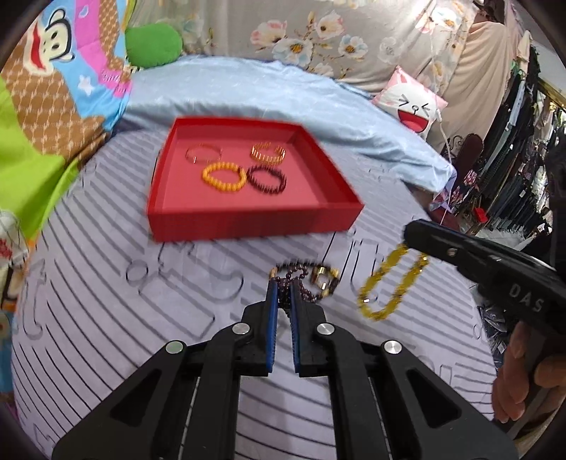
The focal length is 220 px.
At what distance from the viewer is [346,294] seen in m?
0.224

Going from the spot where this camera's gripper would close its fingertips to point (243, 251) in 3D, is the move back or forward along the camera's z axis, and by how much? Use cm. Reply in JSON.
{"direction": "forward", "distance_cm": 9.8}

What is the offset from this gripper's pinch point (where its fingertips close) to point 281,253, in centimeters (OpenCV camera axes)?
(-0.2, -0.9, 10.9)

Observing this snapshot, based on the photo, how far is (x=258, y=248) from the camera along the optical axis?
0.237 m

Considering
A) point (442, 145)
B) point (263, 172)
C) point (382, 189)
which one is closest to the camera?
point (263, 172)

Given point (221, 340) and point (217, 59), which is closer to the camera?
point (221, 340)

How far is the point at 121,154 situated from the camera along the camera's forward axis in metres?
0.286

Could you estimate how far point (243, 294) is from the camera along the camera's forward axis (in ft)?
0.649

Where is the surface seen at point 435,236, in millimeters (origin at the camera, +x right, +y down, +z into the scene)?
(92, 4, 108)

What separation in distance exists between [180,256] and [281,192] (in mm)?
167

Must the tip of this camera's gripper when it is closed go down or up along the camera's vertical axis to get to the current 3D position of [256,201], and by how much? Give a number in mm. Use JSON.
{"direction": "up", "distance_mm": 73}

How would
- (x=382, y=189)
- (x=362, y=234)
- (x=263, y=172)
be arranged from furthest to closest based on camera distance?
1. (x=382, y=189)
2. (x=263, y=172)
3. (x=362, y=234)

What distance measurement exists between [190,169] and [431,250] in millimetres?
311

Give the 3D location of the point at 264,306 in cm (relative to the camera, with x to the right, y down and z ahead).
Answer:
(-0.8, 3.5, 9.5)

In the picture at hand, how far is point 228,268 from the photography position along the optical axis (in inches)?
8.34

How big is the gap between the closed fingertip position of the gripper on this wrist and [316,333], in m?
0.057

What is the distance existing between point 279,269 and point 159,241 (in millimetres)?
132

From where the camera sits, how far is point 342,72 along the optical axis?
40.19 inches

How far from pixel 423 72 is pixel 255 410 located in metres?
1.573

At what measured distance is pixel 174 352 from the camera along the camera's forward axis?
0.061 meters

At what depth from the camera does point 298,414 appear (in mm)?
133

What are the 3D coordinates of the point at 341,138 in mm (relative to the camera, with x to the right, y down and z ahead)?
(159, -247, 536)

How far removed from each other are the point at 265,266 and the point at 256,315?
0.435 feet

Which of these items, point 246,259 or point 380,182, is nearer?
point 246,259

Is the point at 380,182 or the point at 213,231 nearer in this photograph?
the point at 213,231

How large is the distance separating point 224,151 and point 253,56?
100.0cm

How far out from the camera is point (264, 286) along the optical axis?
0.209 m
